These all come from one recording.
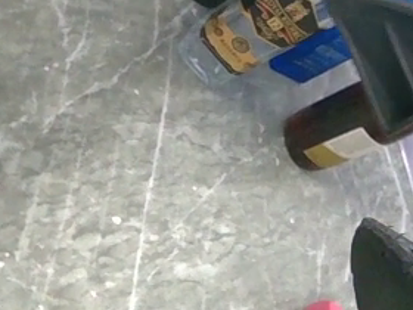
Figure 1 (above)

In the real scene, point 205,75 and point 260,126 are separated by three inches, point to point.
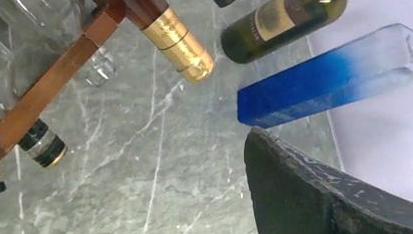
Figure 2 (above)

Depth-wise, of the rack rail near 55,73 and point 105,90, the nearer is the rack rail near 55,73.
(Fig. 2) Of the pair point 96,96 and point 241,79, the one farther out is point 241,79.
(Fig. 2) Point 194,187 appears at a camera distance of twenty-five inches.
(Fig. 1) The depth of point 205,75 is twenty-seven inches.
